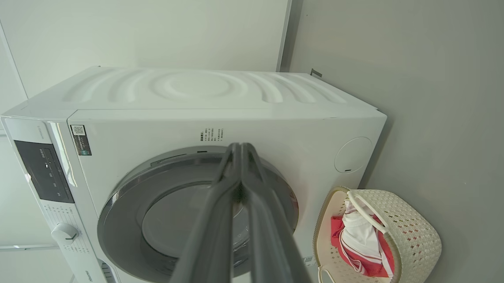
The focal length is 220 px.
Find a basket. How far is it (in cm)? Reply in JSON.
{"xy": [412, 238], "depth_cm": 40.0}
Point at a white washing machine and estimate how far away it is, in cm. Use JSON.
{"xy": [120, 137], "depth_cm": 43.7}
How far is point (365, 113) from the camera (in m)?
0.50
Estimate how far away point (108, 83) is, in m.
0.60
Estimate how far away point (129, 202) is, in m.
0.46
